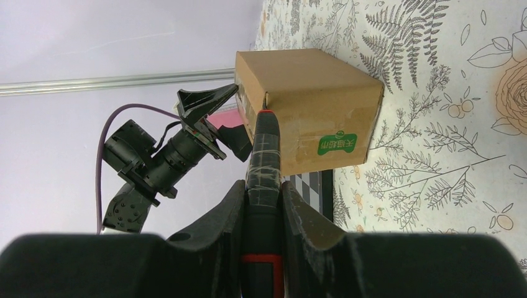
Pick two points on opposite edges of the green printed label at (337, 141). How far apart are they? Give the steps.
Physical size ≈ 4.3 cm
Opposite edges: (318, 144), (357, 140)
Size in the image = sqrt((357 - 318)^2 + (144 - 140)^2) = 39 px
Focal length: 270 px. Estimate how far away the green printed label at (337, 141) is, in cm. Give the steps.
Distance = focal length * physical size / size in the image = 270 * 4.3 / 39 = 29.8 cm
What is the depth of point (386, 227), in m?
0.28
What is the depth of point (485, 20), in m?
0.16
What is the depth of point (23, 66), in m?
0.79
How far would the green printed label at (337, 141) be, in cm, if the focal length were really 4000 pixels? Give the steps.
Distance = focal length * physical size / size in the image = 4000 * 4.3 / 39 = 441.0 cm
